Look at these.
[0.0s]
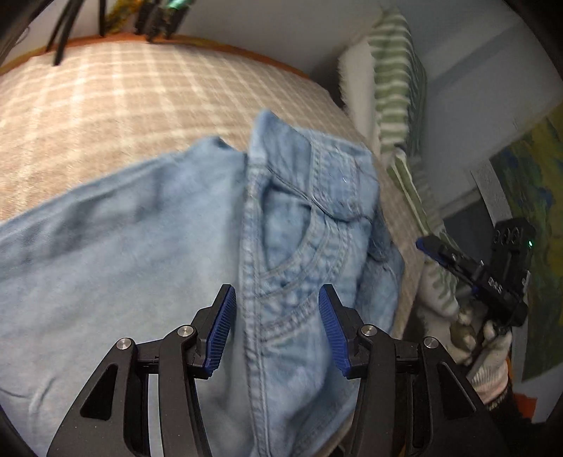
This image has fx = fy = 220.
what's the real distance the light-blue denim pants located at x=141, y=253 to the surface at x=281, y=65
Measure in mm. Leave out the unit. 557
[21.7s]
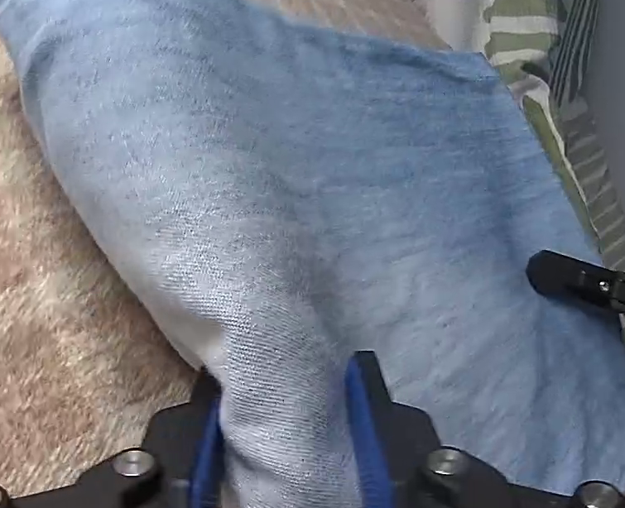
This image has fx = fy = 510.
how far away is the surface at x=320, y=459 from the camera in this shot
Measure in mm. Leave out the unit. 102
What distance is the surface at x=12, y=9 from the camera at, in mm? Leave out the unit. 124
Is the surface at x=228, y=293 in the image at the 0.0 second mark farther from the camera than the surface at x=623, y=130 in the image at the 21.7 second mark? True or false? false
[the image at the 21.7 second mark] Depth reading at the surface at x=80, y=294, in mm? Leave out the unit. 152
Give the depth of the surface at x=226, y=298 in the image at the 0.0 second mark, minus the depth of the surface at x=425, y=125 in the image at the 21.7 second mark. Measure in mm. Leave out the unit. -155
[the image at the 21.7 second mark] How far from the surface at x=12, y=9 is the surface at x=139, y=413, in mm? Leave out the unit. 134
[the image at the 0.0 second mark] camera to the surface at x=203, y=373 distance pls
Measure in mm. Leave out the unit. 61
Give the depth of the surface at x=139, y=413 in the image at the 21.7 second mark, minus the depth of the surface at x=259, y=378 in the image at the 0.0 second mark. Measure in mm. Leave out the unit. 48
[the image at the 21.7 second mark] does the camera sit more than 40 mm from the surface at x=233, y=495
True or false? true
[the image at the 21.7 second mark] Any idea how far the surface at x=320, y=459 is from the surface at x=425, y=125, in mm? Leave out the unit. 198
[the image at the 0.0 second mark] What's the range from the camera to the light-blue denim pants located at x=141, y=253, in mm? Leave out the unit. 107
